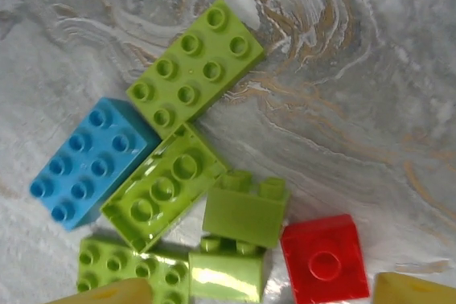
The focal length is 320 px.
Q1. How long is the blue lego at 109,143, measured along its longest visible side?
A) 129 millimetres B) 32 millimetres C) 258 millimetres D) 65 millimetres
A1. D) 65 millimetres

